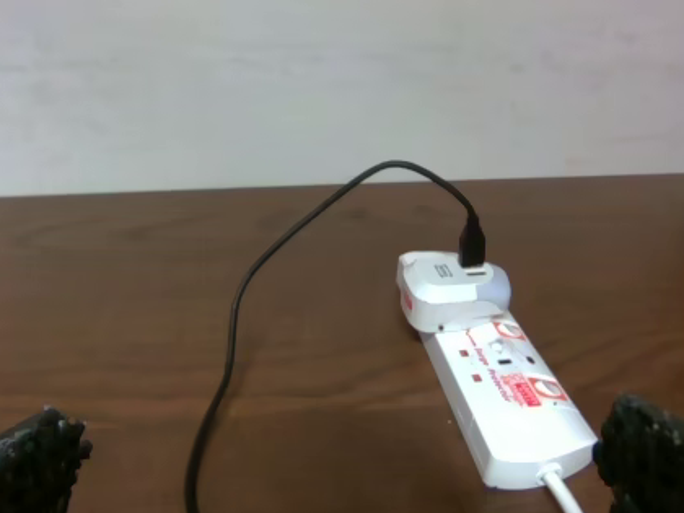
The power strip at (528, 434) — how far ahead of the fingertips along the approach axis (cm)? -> 14 centimeters
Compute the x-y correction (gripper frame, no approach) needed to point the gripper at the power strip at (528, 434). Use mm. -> 108 millimeters to the right / 128 millimeters down
